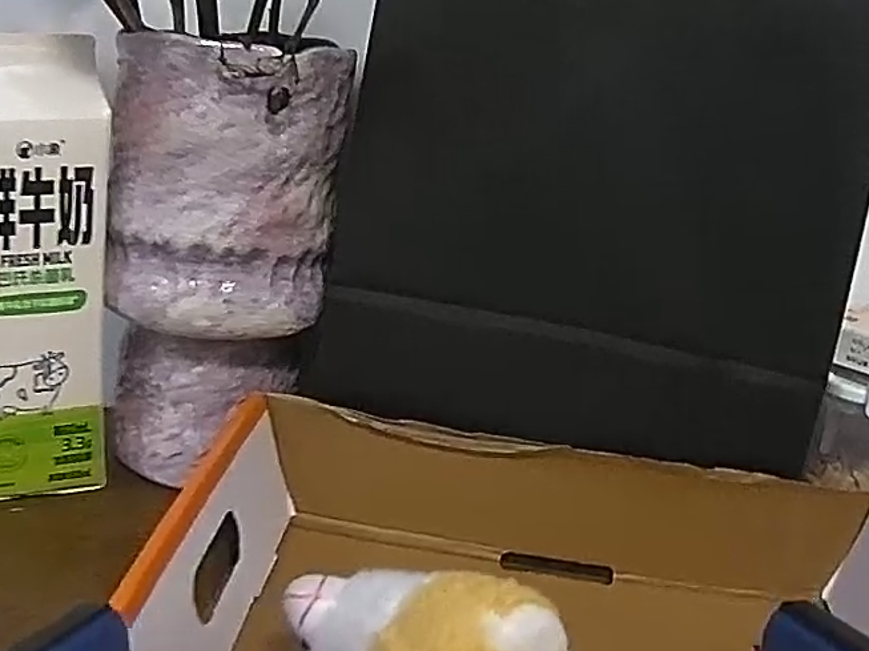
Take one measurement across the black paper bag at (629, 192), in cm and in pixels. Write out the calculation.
Physical span: about 24.7 cm
Edges: (348, 139), (860, 236)
Apparent span = sqrt((860 - 348)^2 + (236 - 139)^2) = 521 px
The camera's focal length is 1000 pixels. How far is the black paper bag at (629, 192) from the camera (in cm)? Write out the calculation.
Distance from the camera = focal length * physical span / apparent span = 1000 * 24.7 / 521 = 47.4 cm
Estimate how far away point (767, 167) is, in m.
0.439
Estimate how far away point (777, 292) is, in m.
0.455
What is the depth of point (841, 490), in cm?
47.5
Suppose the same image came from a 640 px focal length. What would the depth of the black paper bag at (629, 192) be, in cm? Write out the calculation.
Distance from the camera = focal length * physical span / apparent span = 640 * 24.7 / 521 = 30.3 cm
